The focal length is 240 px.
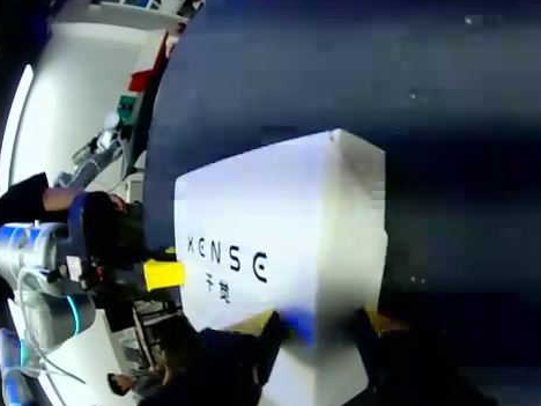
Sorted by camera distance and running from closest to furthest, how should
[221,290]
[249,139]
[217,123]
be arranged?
[221,290]
[249,139]
[217,123]

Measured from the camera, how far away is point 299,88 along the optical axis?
0.547 feet

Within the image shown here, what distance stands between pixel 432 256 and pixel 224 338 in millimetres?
97

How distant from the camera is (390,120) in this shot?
0.11 m

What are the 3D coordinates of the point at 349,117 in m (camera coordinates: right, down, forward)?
(0.045, -0.052, 0.132)

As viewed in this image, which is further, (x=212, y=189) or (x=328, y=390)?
(x=212, y=189)

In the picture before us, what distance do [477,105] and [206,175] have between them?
17.2 cm

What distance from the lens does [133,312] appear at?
4.794ft

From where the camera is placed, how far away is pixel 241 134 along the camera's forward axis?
22.5 centimetres

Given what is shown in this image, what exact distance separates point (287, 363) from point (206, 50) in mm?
448

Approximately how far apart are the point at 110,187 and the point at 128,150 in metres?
1.70

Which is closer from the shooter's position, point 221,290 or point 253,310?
point 253,310

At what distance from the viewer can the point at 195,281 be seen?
0.19 m

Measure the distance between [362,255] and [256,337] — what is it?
56 millimetres

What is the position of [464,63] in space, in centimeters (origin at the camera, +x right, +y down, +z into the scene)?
(9.1, -7.4, 7.7)

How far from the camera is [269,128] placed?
0.19m

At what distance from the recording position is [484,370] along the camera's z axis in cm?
5.9

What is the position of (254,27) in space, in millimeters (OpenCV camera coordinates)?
(-29, -209, 234)

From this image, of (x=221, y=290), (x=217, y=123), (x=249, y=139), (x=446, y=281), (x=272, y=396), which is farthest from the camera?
(x=217, y=123)

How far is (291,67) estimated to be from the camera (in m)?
0.18

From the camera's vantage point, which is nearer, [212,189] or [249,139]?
[212,189]

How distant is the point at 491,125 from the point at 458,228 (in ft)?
0.17

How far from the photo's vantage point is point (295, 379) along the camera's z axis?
0.315 ft
